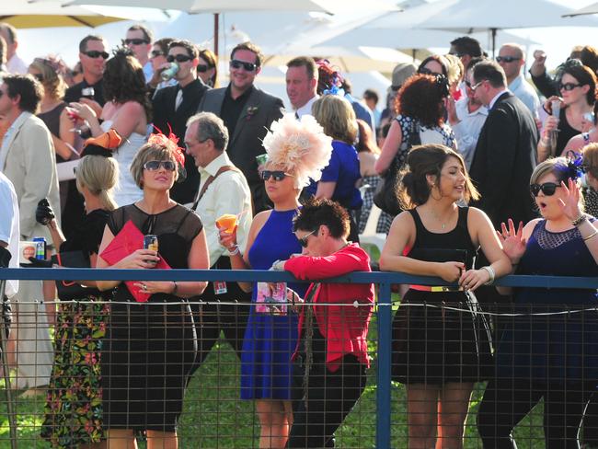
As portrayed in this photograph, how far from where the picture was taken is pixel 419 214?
1177 centimetres

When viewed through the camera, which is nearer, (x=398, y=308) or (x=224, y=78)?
(x=398, y=308)

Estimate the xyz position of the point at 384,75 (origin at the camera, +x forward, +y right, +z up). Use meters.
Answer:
(60.49, 2.25, 3.93)

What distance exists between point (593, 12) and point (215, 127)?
9.33 meters

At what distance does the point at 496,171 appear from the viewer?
17366 mm

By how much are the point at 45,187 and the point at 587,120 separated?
4.24 metres

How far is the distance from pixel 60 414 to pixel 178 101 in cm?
784

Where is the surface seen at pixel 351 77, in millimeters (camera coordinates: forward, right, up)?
(53604, 1241, 3441)

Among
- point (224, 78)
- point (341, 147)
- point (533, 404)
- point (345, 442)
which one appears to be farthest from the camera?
point (224, 78)

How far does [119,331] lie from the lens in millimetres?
11314

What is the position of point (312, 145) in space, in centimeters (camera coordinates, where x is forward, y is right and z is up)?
(1294, 8, 45)

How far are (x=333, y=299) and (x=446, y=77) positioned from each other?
703 cm

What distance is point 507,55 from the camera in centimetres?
2128

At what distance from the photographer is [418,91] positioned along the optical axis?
648 inches

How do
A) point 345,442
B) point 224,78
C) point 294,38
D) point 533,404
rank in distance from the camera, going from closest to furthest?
point 533,404
point 345,442
point 294,38
point 224,78

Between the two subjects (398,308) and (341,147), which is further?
(341,147)

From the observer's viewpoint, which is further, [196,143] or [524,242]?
[196,143]

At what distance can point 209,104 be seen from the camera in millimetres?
18871

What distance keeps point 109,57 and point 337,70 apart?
7.39 feet

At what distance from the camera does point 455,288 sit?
1089 cm

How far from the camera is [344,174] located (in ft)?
54.6

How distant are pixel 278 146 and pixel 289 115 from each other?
0.53 meters

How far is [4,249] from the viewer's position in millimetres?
12198
